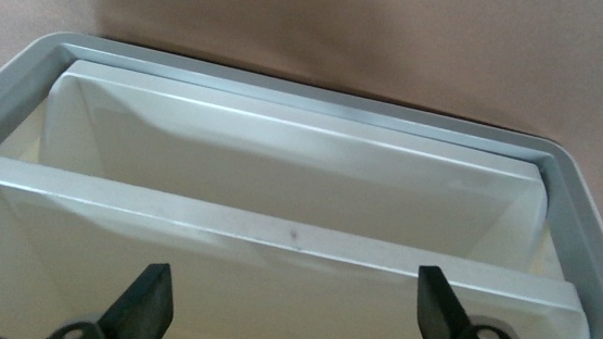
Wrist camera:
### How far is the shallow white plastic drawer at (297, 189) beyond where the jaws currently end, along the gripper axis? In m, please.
0.087 m more.

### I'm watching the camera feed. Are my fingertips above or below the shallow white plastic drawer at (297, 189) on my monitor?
In the image, the fingertips are below the shallow white plastic drawer at (297, 189).

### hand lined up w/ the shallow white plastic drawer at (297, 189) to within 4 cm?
Yes

